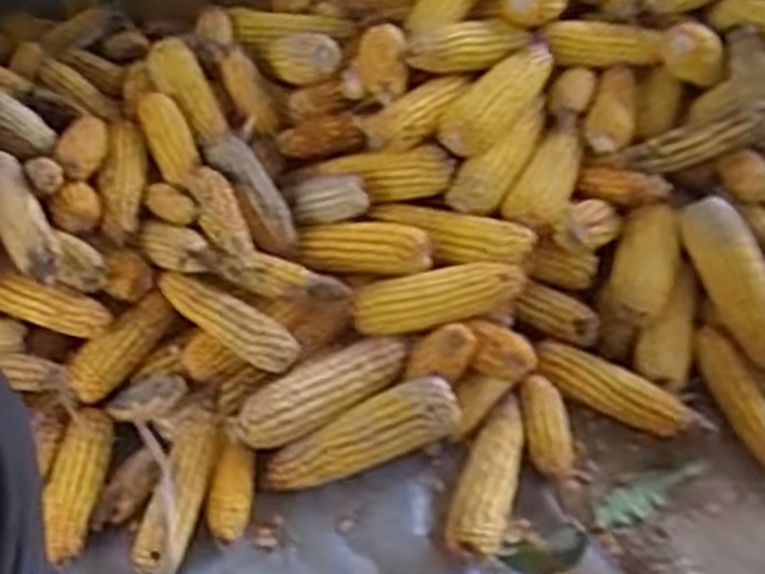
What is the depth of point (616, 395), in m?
0.75
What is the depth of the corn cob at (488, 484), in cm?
72.1
